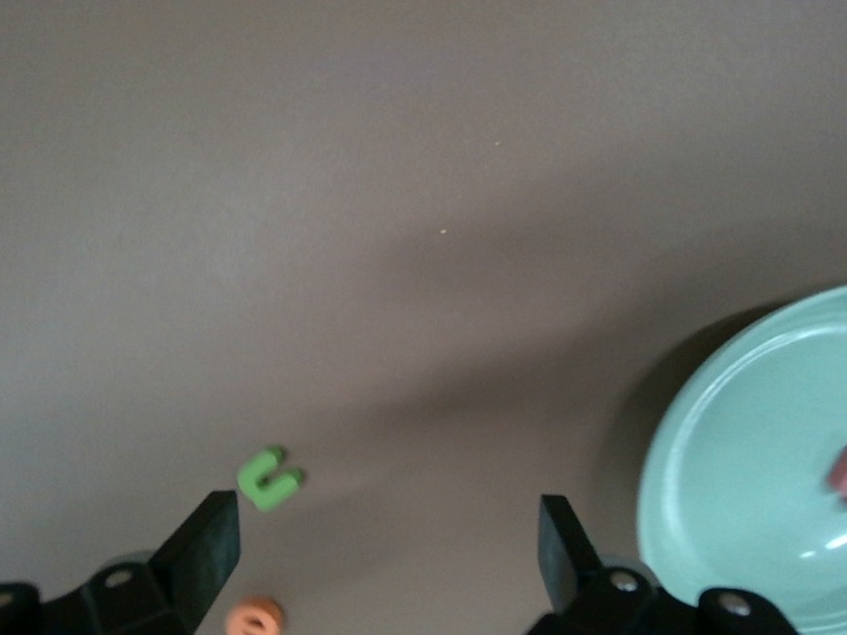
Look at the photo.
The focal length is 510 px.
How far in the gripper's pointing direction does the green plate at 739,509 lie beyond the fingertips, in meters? 0.078 m
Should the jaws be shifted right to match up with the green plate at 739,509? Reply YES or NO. YES
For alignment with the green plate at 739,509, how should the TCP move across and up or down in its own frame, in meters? 0.164 m right and 0.043 m down
